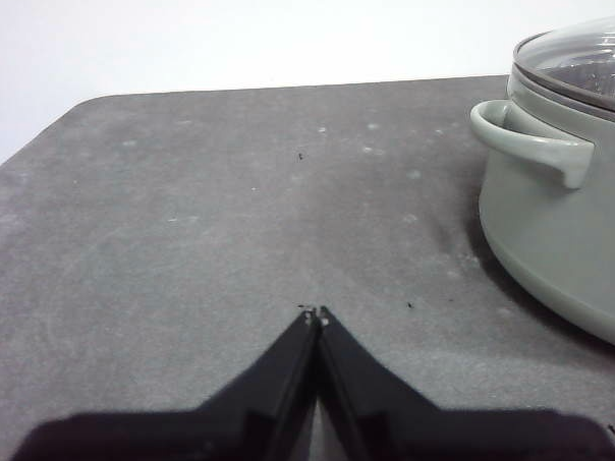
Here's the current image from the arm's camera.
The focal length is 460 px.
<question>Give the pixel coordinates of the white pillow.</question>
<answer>not in frame</answer>
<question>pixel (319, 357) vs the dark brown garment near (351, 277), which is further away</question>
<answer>not found</answer>
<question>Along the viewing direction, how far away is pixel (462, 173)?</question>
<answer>469 mm</answer>
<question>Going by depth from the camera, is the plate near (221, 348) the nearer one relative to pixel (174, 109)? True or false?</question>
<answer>no plate visible</answer>
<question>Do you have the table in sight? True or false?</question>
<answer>true</answer>
